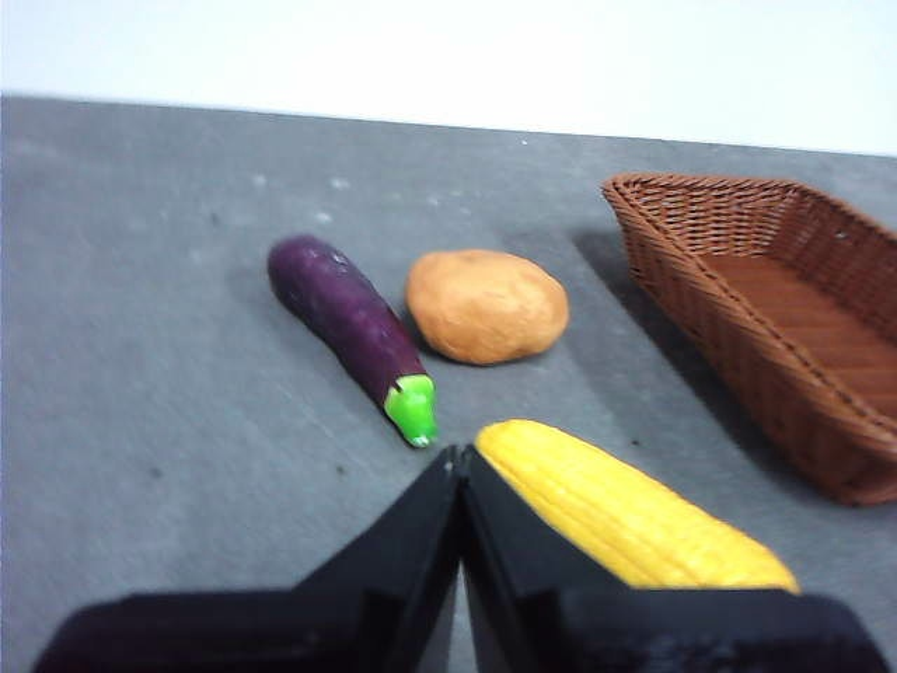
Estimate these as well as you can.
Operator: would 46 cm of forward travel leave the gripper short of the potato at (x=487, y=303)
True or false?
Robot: False
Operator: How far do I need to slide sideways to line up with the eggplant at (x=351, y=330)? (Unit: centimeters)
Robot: Left by 5.4 cm
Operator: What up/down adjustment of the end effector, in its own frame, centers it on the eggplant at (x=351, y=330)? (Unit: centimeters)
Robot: Down by 3.5 cm
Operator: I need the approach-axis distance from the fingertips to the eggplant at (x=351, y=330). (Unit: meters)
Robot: 0.182 m
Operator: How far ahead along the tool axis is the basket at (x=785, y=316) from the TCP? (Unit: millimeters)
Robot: 307 mm
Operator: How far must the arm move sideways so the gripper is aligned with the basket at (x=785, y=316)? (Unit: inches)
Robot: Right by 8.9 in
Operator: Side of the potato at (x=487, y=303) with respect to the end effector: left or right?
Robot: Right
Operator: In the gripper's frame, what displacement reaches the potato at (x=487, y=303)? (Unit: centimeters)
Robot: Right by 1.4 cm / down by 2.6 cm / forward by 19.6 cm
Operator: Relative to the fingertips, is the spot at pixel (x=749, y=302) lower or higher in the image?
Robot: Higher
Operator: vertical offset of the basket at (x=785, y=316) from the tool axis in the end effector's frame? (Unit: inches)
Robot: Down by 2.8 in
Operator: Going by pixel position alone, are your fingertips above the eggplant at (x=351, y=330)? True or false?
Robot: False
